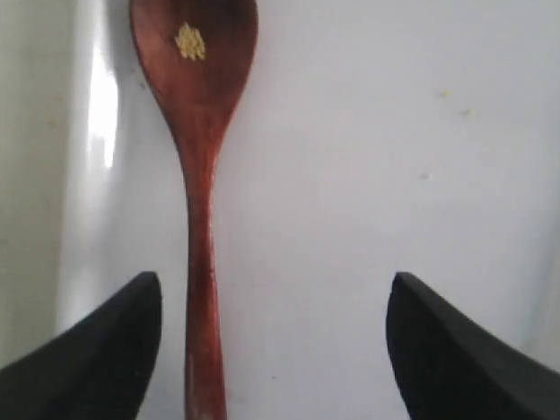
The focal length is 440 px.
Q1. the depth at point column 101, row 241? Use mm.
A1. 174 mm

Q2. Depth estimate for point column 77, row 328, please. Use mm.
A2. 88 mm

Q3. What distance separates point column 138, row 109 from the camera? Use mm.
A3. 170 mm

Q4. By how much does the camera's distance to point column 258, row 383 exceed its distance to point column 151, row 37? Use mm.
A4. 26 mm

